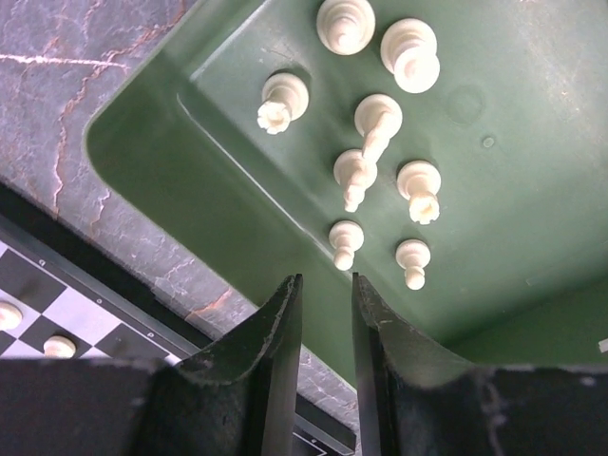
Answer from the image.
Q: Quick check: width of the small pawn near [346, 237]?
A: 0.014m
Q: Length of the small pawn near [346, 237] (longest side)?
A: 0.021m
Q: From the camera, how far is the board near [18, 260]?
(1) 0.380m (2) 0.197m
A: 2
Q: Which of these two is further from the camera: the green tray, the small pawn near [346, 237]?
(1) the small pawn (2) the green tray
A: 1
